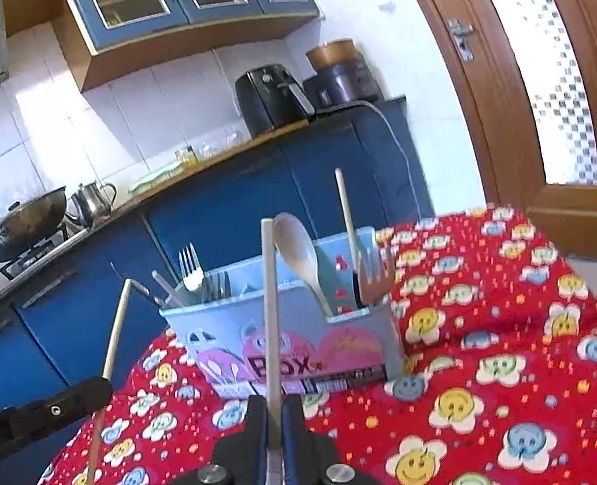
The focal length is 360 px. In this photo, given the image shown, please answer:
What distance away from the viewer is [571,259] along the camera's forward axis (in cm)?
119.0

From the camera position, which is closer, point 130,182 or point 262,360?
point 262,360

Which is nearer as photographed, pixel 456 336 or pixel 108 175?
pixel 456 336

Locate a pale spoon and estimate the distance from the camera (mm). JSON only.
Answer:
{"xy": [299, 255], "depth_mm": 292}

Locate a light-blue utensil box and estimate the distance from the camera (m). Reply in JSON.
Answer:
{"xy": [305, 342], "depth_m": 0.262}

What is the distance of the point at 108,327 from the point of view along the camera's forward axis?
735 mm

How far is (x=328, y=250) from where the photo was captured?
296 mm

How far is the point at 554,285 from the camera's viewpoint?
0.28 m

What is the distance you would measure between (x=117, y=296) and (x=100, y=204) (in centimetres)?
49.1

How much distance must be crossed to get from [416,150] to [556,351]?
150.8 cm

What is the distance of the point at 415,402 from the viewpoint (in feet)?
0.75

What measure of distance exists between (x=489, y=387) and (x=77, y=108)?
1.46 meters

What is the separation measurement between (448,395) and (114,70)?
142.3 centimetres

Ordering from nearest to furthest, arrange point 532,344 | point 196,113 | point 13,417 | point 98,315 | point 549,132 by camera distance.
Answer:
point 13,417 < point 532,344 < point 98,315 < point 549,132 < point 196,113

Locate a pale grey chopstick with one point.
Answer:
(270, 319)

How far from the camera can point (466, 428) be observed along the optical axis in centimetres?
19.0

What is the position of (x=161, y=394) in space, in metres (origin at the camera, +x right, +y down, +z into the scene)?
(-0.169, 0.183, 0.384)

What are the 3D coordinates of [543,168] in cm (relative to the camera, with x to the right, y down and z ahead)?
(99.3, -35.6, 118.0)

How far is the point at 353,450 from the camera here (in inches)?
8.26

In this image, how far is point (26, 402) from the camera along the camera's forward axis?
578 mm
